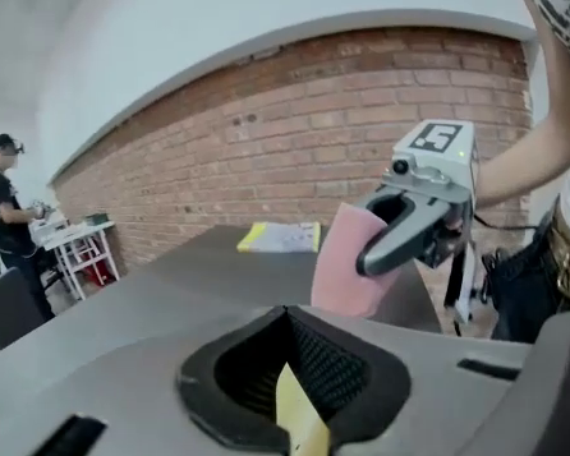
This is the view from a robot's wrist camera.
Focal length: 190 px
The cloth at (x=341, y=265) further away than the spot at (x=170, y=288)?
no
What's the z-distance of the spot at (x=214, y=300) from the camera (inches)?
15.9 inches
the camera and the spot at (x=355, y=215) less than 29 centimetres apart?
yes
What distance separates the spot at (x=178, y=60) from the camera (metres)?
0.528 metres
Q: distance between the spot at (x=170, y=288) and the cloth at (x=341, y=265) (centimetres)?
47.5 centimetres
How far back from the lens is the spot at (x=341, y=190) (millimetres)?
657 millimetres
